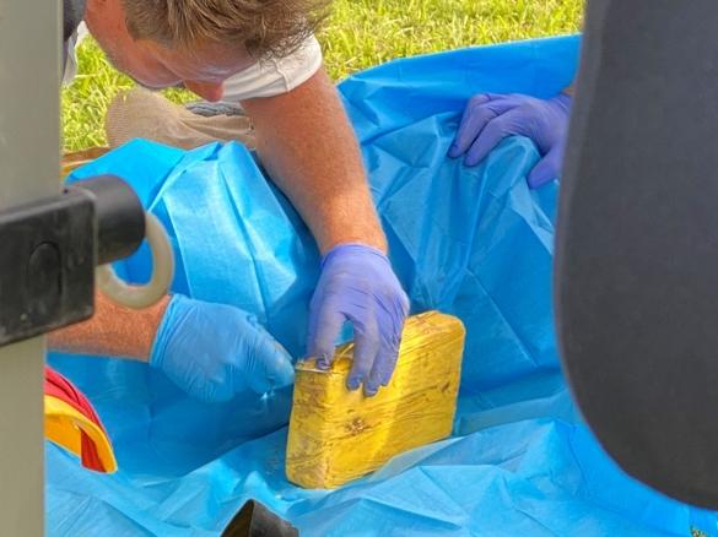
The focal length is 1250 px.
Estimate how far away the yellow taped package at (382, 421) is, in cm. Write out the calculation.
Edges: (289, 481), (462, 322)
Physical size ≈ 33.0 cm
Apparent size = √((462 - 289)² + (481 - 322)²) = 235 px
Depth = focal length × physical size / apparent size = 1250 × 33.0 / 235 = 175.5 cm
